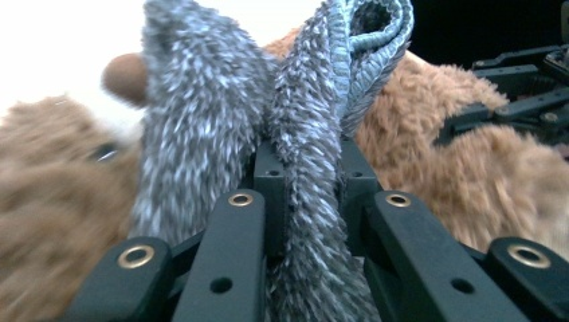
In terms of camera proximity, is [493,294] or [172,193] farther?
[172,193]

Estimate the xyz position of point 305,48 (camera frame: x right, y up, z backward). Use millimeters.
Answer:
(7, 40, -105)

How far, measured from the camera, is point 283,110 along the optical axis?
9.8cm

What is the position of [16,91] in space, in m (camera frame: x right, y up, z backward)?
(-0.205, 0.053, -0.222)

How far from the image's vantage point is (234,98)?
0.101 m

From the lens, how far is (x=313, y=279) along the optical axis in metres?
0.078

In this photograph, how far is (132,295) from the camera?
5.1 centimetres

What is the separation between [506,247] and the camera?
6.2 centimetres

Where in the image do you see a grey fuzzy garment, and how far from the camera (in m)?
(203, 134), 0.095 m

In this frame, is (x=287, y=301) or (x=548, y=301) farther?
(x=287, y=301)

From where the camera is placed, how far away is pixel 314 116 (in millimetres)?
94

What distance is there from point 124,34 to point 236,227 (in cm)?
31.7

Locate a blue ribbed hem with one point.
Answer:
(376, 32)

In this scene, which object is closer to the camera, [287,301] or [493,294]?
[493,294]

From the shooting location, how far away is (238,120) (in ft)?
0.326

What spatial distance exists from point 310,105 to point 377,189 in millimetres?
34

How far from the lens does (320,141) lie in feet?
0.298

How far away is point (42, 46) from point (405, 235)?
33.5cm

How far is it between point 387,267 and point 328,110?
50 millimetres
